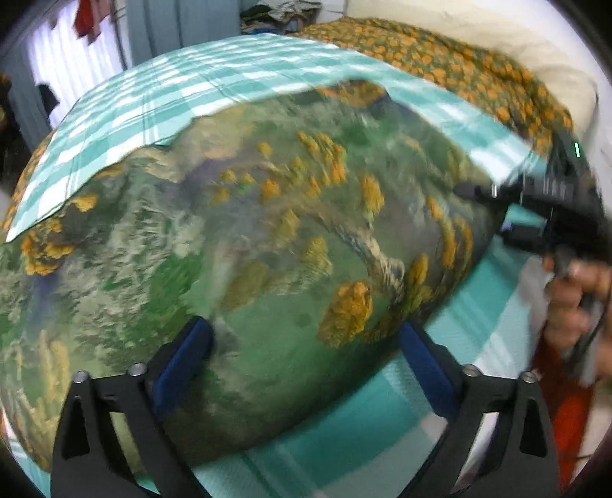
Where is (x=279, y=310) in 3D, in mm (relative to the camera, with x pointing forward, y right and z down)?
(113, -12, 27)

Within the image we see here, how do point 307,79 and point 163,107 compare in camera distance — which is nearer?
point 163,107

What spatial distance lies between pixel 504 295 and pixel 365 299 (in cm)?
16.6

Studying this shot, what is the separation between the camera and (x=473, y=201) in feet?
0.525

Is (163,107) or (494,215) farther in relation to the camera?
(163,107)

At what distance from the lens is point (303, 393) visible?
10.5 cm

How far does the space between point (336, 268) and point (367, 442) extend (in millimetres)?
107

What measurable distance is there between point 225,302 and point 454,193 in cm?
18.7

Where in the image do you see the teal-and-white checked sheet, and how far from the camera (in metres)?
(214,81), 0.436 metres

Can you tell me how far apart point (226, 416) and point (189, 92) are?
585 mm

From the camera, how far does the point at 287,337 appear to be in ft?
0.354

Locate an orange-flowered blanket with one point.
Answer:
(459, 73)

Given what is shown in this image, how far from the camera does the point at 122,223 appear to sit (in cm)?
14.1

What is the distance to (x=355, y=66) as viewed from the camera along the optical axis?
555 millimetres

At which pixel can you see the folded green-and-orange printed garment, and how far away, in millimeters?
[268, 261], 123 millimeters

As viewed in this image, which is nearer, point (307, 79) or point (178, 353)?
point (178, 353)

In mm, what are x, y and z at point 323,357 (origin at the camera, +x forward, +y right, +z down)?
(109, 9, 50)

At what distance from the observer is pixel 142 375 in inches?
2.39

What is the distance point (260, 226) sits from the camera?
0.133 meters

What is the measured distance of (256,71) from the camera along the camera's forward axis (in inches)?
19.00
